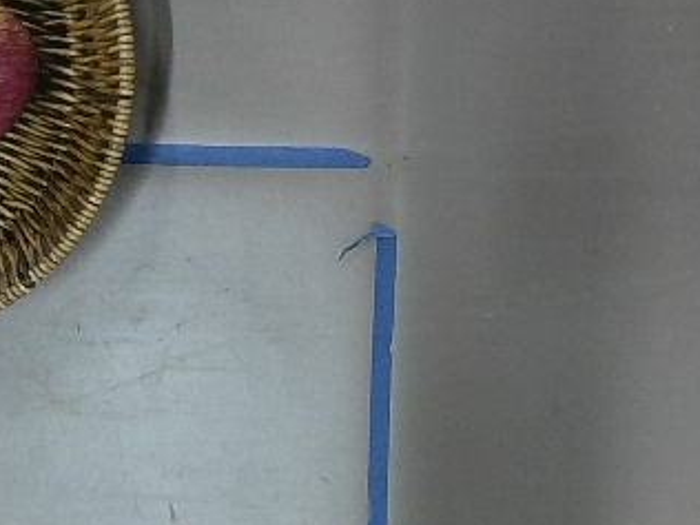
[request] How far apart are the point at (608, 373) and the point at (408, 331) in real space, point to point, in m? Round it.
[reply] roughly 0.10 meters
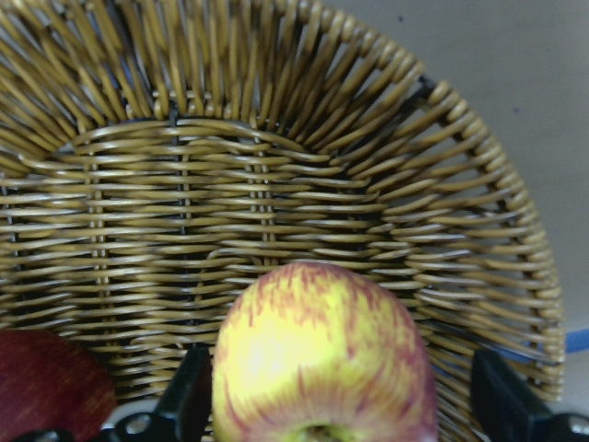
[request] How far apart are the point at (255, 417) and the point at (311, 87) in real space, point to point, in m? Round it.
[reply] roughly 0.09 meters
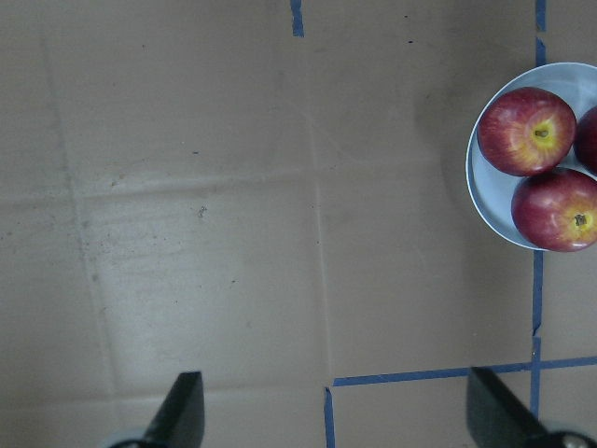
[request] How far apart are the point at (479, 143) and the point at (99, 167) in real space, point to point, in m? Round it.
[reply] roughly 0.38 meters
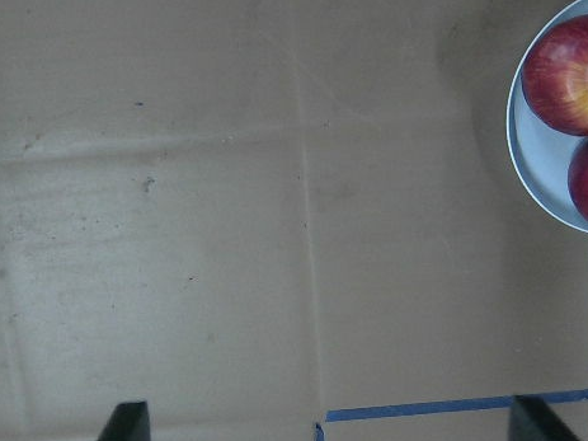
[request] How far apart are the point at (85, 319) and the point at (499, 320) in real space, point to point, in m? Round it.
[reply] roughly 0.33 meters
